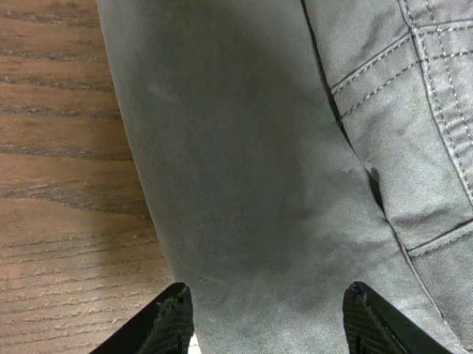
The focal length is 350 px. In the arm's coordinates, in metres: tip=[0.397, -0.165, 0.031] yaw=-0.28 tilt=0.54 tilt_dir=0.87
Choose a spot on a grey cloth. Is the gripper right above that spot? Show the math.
Grey cloth: pixel (445, 210)
Where the gripper would land: (247, 275)
Offset right in the image ≈ 0.066 m
Offset up in the image ≈ 0.023 m
Image right, in the arm's axes = (cos(yaw), sin(yaw)) = (cos(-0.28), sin(-0.28)) = (0.961, -0.276)
Image up, in the arm's axes = (-sin(yaw), cos(yaw)) = (0.276, 0.961)
Move = offset right · image right + offset up · image up = 0.066 · (0.961, -0.276) + 0.023 · (0.276, 0.961) = (0.070, 0.004) m
New position = tip + move = (0.397, -0.165) + (0.070, 0.004) = (0.467, -0.161) m
Distance to move = √(0.070² + 0.004²) = 0.070 m
Lined up (within 0.02 m)? 0.070 ≥ 0.02, so no
